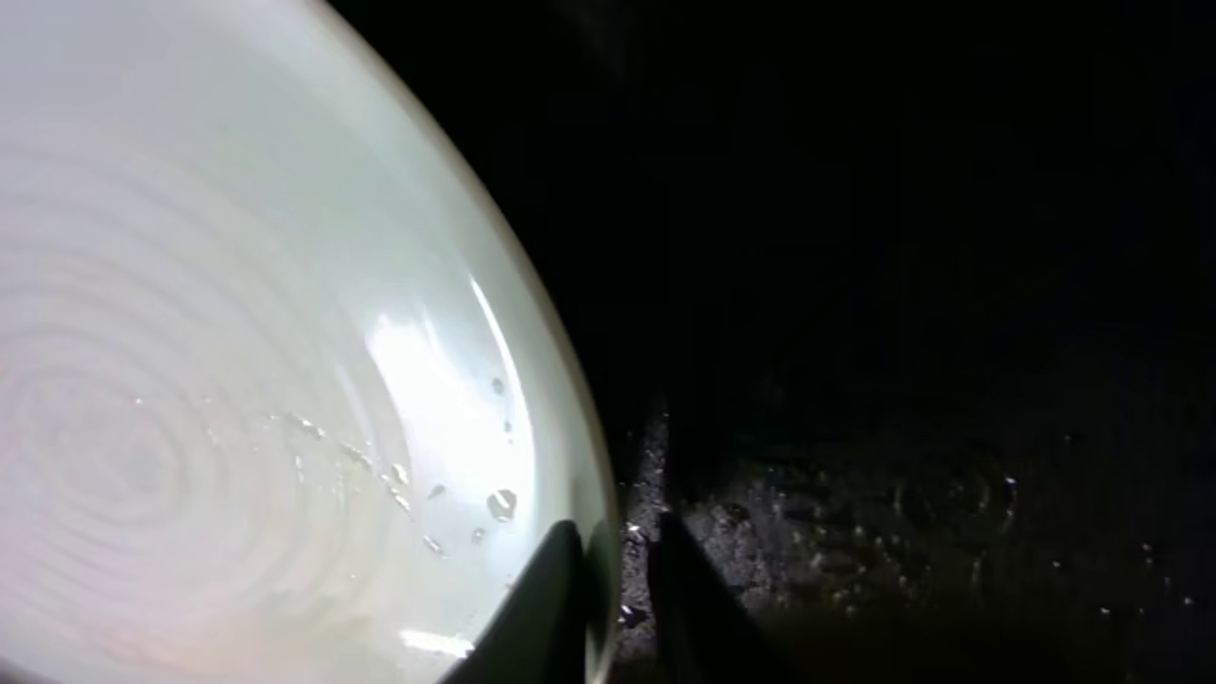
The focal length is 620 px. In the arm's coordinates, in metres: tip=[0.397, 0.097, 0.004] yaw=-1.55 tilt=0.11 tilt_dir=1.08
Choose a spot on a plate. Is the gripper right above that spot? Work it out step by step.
Plate: at (301, 449)
Spot straight below the gripper: (609, 512)
Gap right in the image ≈ -0.053 m
Gap up in the image ≈ 0.012 m
Image right, in the arm's axes = (cos(yaw), sin(yaw)) = (cos(-1.55), sin(-1.55)) = (0.021, -1.000)
Image up, in the arm's axes = (-sin(yaw), cos(yaw)) = (1.000, 0.021)
Move = gap right · image right + gap up · image up = -0.053 · (0.021, -1.000) + 0.012 · (1.000, 0.021) = (0.011, 0.053) m
Goal = tip + move = (0.397, 0.097) + (0.011, 0.053) = (0.408, 0.150) m
Length of the move = √(0.011² + 0.053²) = 0.054 m
Lined up (within 0.02 m)? 0.054 ≥ 0.02, so no
